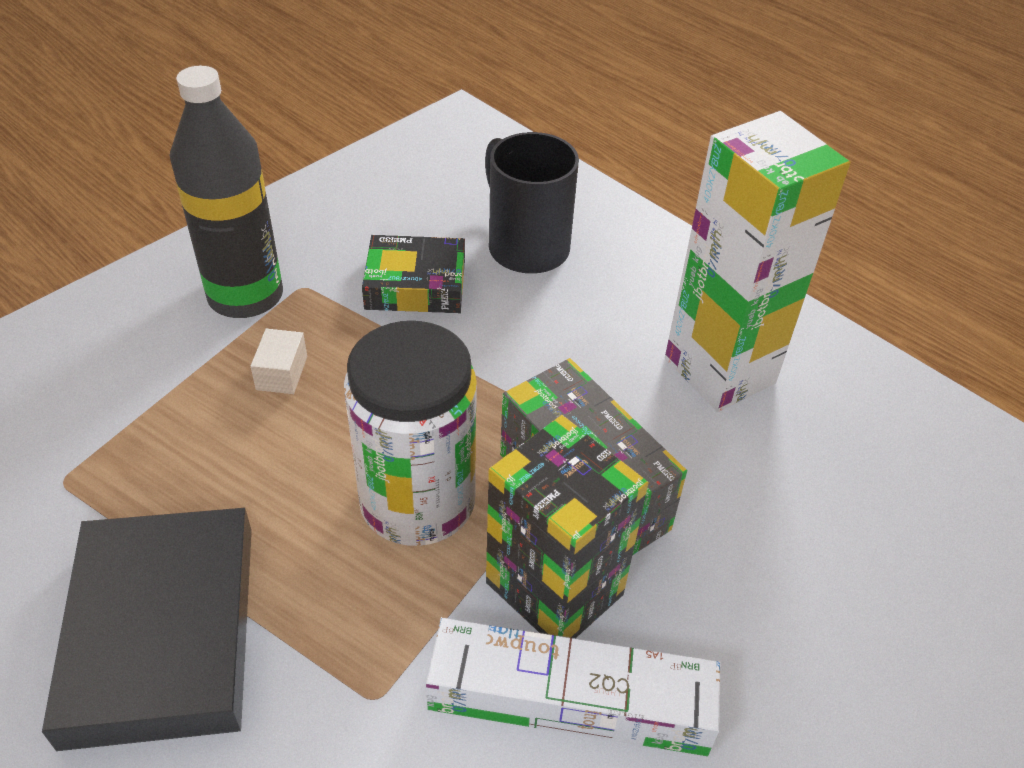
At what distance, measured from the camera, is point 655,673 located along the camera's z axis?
62.9 centimetres

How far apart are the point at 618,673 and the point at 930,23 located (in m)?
2.696

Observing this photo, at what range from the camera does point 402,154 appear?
3.465 feet

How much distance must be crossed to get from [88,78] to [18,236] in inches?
23.70

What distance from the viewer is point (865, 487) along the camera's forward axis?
782mm

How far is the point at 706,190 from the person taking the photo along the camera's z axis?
0.730 metres

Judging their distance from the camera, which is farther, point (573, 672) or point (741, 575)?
point (741, 575)

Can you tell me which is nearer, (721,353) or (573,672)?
(573,672)

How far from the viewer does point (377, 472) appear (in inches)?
26.36

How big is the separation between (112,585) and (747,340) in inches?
19.19

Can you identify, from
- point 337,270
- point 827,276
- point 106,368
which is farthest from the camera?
point 827,276

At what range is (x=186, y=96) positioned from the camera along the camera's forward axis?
0.745 metres

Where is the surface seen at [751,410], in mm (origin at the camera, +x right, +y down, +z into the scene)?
(197, 22, 832)

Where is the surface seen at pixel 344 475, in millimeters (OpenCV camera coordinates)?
(-128, 70, 772)

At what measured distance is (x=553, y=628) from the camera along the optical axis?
667 mm

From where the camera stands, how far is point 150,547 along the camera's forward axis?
0.688 m

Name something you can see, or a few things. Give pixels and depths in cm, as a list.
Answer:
- bottle (224,201): 79.2 cm

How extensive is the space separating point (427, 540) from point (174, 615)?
17.6 cm
